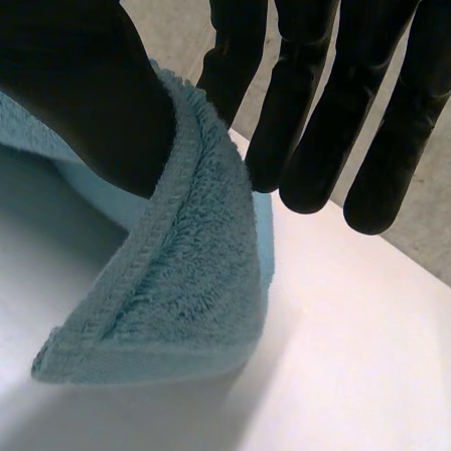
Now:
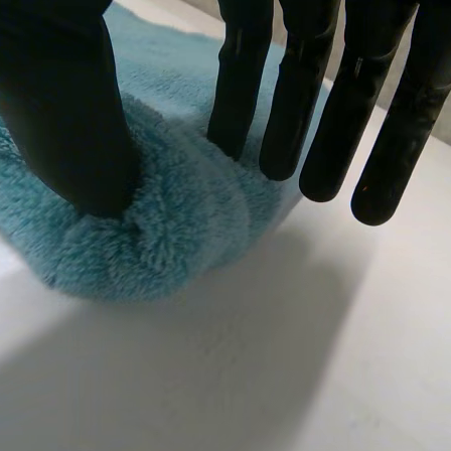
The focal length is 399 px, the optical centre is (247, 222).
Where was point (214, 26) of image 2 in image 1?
hidden
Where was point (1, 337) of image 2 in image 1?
out of view
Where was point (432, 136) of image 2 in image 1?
hidden
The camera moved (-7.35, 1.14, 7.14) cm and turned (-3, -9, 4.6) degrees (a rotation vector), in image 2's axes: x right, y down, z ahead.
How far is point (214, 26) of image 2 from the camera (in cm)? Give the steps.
Same point in image 1: hidden, so can't triangulate
Depth ≈ 61.7 cm
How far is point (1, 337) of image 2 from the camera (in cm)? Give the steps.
Same point in image 1: out of view, so can't triangulate
Depth ≈ 17.4 cm
